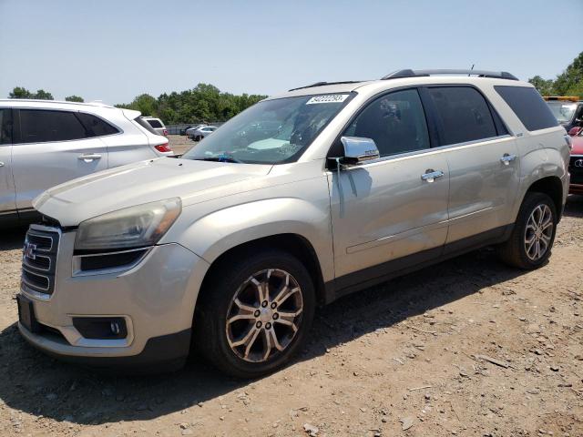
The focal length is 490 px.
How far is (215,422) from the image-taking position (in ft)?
8.48

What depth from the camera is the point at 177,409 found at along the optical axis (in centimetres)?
271

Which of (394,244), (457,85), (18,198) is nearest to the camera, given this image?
(394,244)

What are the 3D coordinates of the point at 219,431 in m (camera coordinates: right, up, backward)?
(-0.37, -1.09, -2.53)

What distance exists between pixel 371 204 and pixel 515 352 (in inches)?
53.5

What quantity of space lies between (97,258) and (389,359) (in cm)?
190

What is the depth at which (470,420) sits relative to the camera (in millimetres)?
2553

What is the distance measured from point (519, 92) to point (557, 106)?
7.90m

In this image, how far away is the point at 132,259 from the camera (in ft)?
8.36

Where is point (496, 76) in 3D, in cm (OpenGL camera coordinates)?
(199, 138, -477)

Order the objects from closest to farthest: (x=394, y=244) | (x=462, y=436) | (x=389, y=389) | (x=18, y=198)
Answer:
(x=462, y=436) < (x=389, y=389) < (x=394, y=244) < (x=18, y=198)

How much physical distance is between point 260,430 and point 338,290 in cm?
110

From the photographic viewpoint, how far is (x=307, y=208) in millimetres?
3029

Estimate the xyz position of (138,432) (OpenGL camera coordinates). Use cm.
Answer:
(-78, -109, -251)

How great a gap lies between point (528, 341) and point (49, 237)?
314cm

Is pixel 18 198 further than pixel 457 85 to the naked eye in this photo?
Yes

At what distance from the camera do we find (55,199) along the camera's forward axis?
2998mm

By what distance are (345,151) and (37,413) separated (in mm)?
2316

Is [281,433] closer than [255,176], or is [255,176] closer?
[281,433]

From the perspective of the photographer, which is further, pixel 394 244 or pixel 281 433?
pixel 394 244

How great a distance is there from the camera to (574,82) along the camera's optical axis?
212 ft

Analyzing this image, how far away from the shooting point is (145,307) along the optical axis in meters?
2.54

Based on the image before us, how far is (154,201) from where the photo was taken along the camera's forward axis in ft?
8.77
